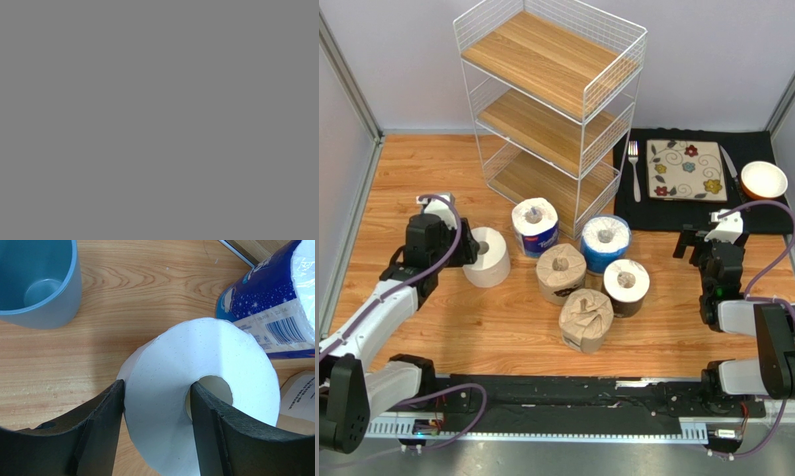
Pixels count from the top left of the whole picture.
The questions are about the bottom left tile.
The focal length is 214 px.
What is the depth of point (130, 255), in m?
0.236
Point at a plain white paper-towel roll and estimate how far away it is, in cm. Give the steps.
Position in the image: (181, 358)
Endpoints: (130, 437), (262, 350)
Apparent size = √((262 − 130)² + (437 − 350)²) = 158 px
Real size ≈ 10.7 cm
Distance = focal length × real size / apparent size = 214 × 10.7 / 158 = 14.5 cm
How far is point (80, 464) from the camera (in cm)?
6.5
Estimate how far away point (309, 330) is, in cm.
15.1
